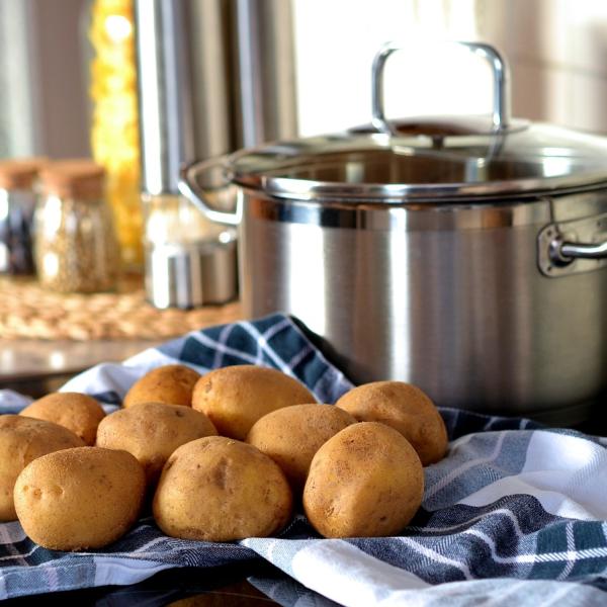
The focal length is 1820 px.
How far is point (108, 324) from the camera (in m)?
1.40
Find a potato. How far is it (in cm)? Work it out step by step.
Pixel: (221, 492)
Edge pixels: (156, 491), (290, 494)
Size in the image = sqrt((290 - 156)^2 + (494 - 491)^2) = 134 px
Physical size: about 6.8 cm
Distance = focal length * physical size / size in the image = 1820 * 6.8 / 134 = 92.4 cm
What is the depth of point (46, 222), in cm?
150.0
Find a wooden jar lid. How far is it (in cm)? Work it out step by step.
Pixel: (74, 179)
Edge pixels: (40, 177), (103, 180)
Size in the image = sqrt((103 - 40)^2 + (180 - 177)^2) = 63 px
Physical size: about 5.1 cm
Distance = focal length * physical size / size in the image = 1820 * 5.1 / 63 = 147.3 cm
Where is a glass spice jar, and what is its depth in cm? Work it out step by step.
Pixel: (75, 230)
Edge pixels: (69, 161), (80, 291)
Size in the image = sqrt((80 - 69)^2 + (291 - 161)^2) = 130 px
Physical size: about 10.8 cm
Distance = focal length * physical size / size in the image = 1820 * 10.8 / 130 = 151.2 cm
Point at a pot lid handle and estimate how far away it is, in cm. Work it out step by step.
Pixel: (472, 47)
Edge pixels: (371, 85), (507, 82)
Size in the image = sqrt((507 - 371)^2 + (85 - 82)^2) = 136 px
Physical size: about 8.5 cm
Distance = focal length * physical size / size in the image = 1820 * 8.5 / 136 = 113.8 cm
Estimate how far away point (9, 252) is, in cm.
155.3
